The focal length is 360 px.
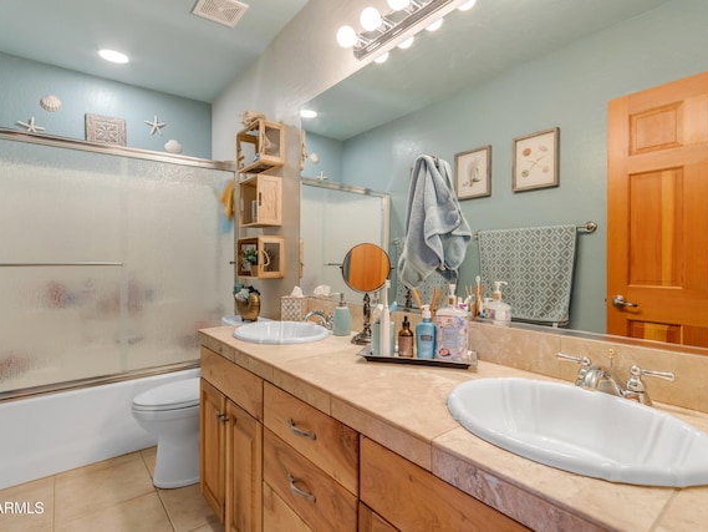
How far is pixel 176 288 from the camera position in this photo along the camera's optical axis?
8.05 feet

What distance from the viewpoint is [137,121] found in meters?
2.84

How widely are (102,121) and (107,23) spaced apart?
825 millimetres

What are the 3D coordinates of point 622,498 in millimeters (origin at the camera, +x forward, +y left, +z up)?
(476, -351, -304)

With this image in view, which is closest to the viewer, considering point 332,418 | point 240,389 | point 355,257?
point 332,418

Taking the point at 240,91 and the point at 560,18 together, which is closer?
the point at 560,18

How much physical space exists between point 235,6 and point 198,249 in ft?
4.84

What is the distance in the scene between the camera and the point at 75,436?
6.48 ft

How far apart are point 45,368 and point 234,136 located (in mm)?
1908

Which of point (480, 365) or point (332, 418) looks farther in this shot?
point (480, 365)

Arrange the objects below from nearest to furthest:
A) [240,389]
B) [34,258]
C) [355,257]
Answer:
[240,389]
[355,257]
[34,258]

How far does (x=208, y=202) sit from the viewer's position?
8.47 feet

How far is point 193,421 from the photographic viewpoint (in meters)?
1.79

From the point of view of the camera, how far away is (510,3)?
112 cm

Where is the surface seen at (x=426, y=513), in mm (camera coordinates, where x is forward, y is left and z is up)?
(629, -124, -428)

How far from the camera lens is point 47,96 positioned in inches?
99.1

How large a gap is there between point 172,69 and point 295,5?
1.16 meters

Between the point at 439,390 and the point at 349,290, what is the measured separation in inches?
36.9

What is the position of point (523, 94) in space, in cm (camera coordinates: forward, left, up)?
(110, -51, 52)

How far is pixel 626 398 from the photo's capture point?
0.79m

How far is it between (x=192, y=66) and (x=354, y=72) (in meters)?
1.53

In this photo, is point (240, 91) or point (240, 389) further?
point (240, 91)

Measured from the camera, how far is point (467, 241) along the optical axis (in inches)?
48.2
